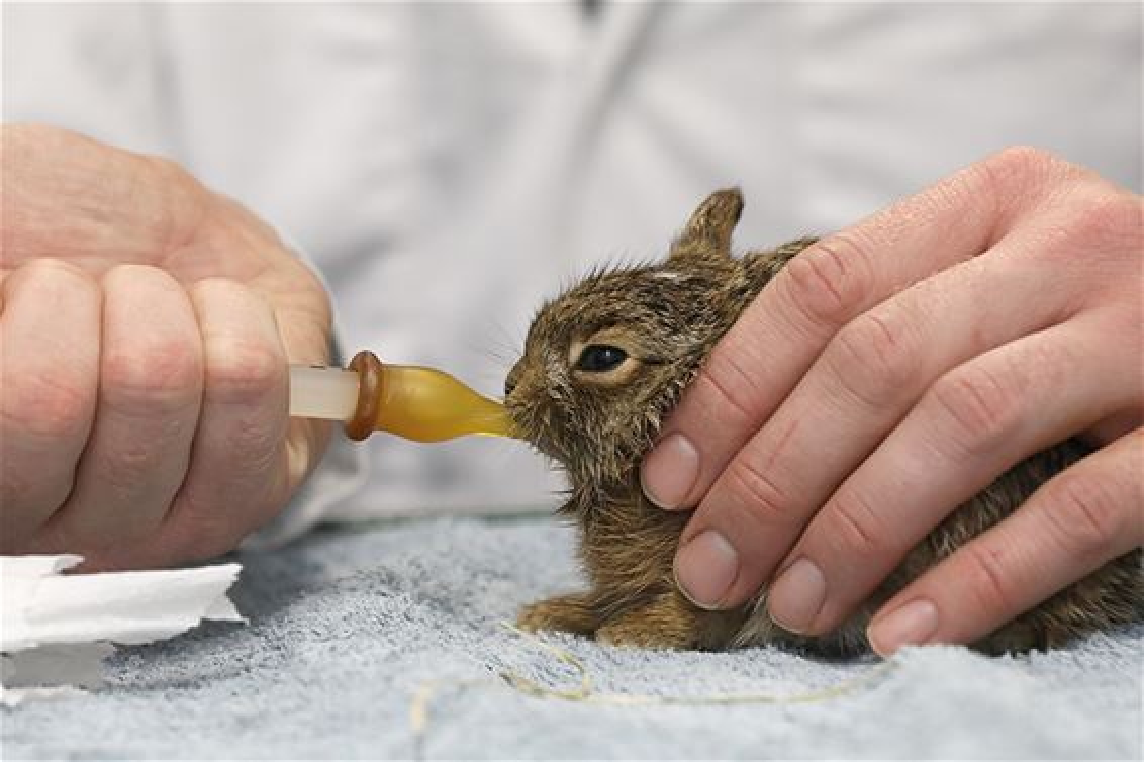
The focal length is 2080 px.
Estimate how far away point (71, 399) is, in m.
0.371
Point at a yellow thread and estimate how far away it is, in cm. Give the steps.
Location: (611, 700)
Edge pixels: (413, 696), (894, 668)
Span in pixels = sqrt((894 - 413)^2 + (696 - 668)^2) = 482 px
Real span: about 7.3 cm
Distance = focal length * real span / span in pixels = 2080 * 7.3 / 482 = 31.5 cm
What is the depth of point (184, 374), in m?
0.377
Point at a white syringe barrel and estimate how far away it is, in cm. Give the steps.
Location: (322, 393)
Edge pixels: (290, 389), (356, 397)
Span in pixels = sqrt((356 - 290)^2 + (397 - 389)^2) = 66 px
Real span: about 1.3 cm
Distance = focal length * real span / span in pixels = 2080 * 1.3 / 66 = 41.0 cm
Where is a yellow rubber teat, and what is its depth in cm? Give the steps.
Location: (421, 403)
Edge pixels: (360, 389), (510, 423)
Span in pixels = sqrt((510 - 360)^2 + (423 - 389)^2) = 154 px
Real span: about 3.0 cm
Distance = focal length * real span / span in pixels = 2080 * 3.0 / 154 = 40.5 cm
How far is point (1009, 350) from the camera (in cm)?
37.6
